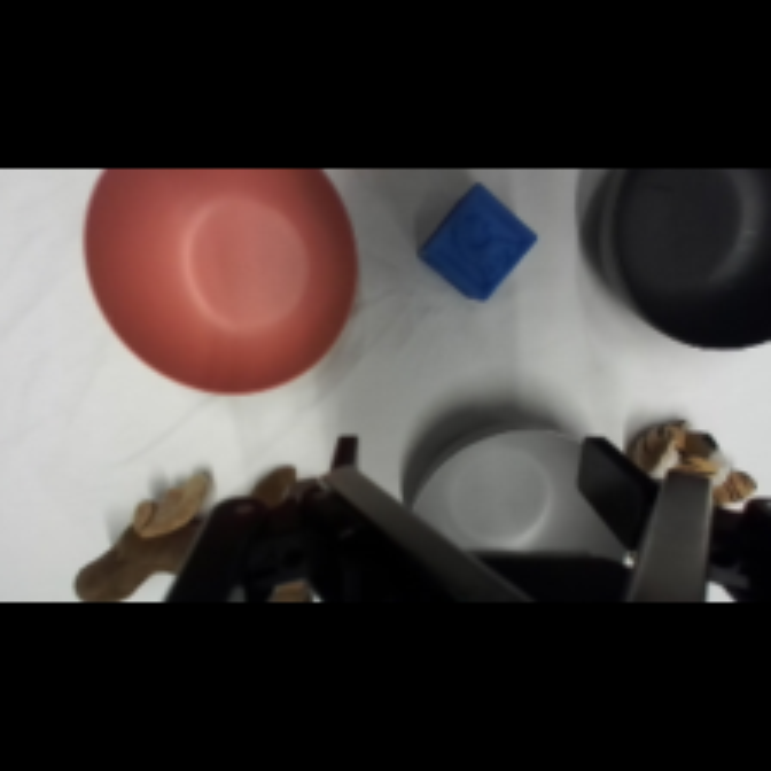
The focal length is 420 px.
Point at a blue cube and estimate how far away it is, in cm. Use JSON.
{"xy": [476, 246], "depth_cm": 28.0}
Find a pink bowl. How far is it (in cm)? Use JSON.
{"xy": [218, 280], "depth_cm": 32.2}
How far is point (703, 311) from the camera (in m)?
0.32
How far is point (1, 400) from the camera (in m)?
0.34
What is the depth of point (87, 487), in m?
0.36
